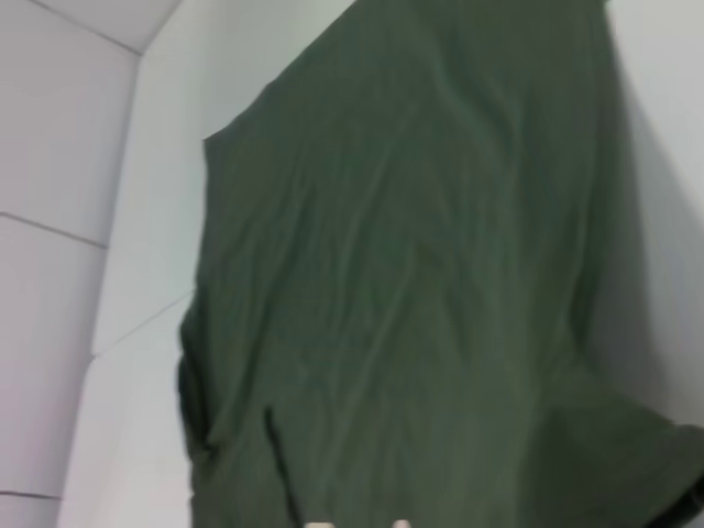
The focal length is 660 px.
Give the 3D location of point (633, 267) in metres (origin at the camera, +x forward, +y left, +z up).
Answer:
(0.330, -0.135, 0.000)

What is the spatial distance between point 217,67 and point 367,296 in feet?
1.878

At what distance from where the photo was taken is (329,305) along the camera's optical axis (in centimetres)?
53.1

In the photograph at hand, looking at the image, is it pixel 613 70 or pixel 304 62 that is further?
pixel 304 62

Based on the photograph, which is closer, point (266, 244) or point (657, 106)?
point (657, 106)

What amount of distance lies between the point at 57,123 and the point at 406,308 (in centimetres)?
95.6

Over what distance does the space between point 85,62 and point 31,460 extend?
709 millimetres

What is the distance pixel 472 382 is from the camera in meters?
0.384

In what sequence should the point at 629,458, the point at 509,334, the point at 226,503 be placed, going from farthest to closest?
the point at 226,503, the point at 509,334, the point at 629,458

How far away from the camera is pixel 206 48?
100.3cm

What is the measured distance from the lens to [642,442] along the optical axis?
297mm

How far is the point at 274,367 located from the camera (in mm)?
570

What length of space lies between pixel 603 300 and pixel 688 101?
0.351ft

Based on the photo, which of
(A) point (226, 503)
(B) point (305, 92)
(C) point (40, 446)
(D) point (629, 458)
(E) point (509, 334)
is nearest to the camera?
(D) point (629, 458)

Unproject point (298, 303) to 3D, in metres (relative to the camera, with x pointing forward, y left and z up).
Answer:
(0.570, 0.051, -0.031)

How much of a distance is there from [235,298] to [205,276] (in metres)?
0.085

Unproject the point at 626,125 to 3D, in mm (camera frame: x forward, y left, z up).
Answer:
(357, -142, 75)

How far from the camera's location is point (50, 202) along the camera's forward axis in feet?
3.716

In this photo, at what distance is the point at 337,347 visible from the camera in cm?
50.7

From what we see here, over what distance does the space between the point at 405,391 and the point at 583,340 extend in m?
0.137

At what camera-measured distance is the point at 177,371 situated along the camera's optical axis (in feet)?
2.229

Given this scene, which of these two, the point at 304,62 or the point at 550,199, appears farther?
the point at 304,62

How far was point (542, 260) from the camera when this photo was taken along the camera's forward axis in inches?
14.44
